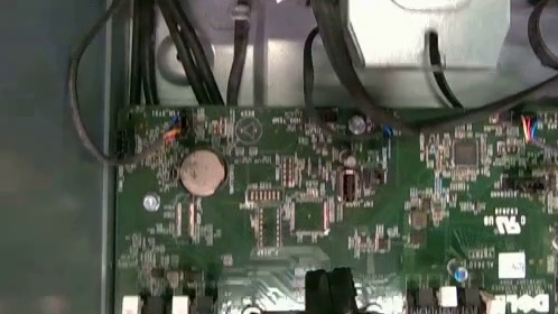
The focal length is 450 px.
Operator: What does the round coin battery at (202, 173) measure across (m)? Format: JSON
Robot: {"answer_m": 0.021}
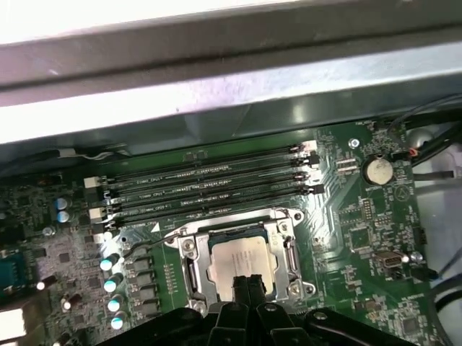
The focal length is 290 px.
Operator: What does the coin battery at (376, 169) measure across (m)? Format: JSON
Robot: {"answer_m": 0.022}
